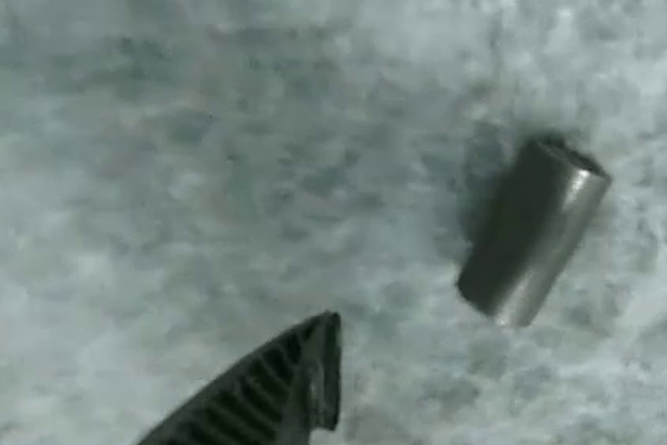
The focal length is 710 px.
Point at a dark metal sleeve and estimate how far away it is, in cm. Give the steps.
Pixel: (550, 194)
Endpoints: (491, 211), (571, 253)
Span in pixels = sqrt((571 - 491)**2 + (253 - 211)**2) = 90 px
Physical span ~ 1.7 cm
Distance from the camera = focal length * physical span / span in pixels = 710 * 1.7 / 90 = 13.4 cm
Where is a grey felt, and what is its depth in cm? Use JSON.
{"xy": [212, 73], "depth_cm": 15.8}
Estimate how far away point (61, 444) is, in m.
0.179
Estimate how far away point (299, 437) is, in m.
0.108
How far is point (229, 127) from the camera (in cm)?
15.9
